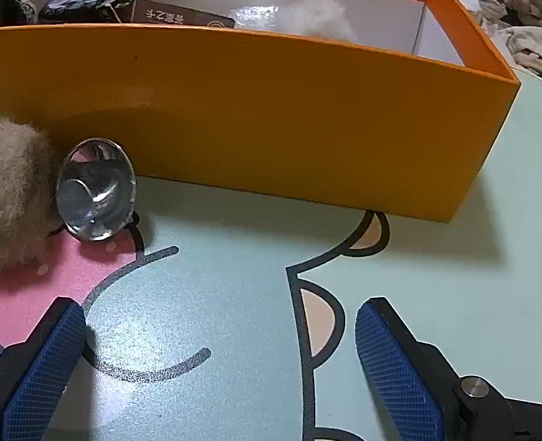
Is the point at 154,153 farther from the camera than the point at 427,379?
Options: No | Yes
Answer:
Yes
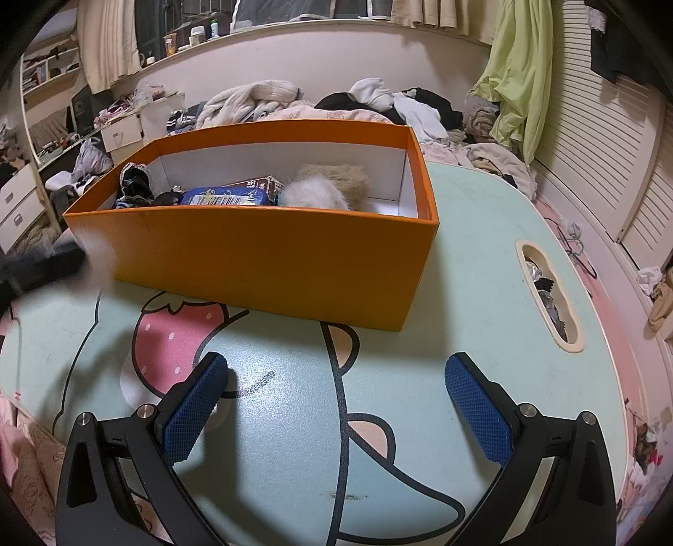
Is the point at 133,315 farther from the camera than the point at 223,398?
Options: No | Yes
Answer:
Yes
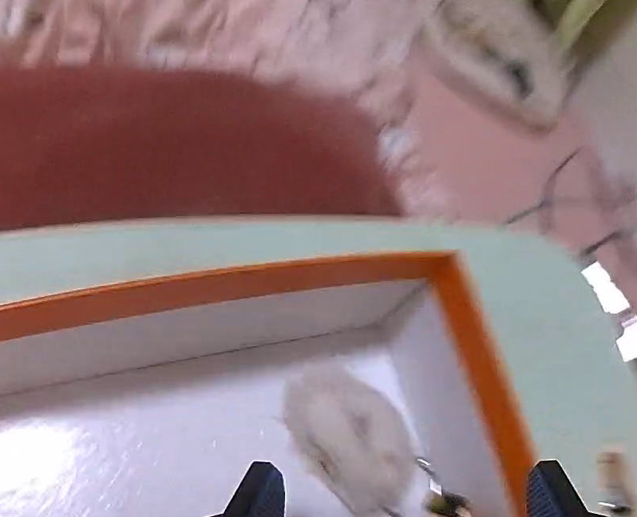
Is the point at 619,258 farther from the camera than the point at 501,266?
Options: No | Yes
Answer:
Yes
